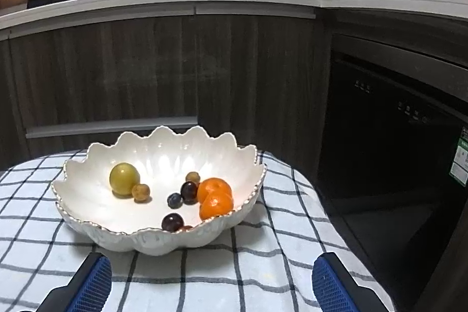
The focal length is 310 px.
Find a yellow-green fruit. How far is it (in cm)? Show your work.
Position in the image: (124, 177)
Opposite edges: (113, 191), (133, 166)
Size in the image = √((133 - 113)² + (191 - 166)²) = 32 px
Real size ≈ 4.8 cm
Depth = focal length · real size / size in the image = 310 · 4.8 / 32 = 46.5 cm
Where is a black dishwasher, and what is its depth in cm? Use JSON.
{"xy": [406, 118], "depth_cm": 52.7}
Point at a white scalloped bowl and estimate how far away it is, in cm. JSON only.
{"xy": [214, 159], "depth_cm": 49.4}
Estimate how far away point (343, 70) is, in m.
0.776
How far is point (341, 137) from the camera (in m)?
0.841
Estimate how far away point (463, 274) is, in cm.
36.4
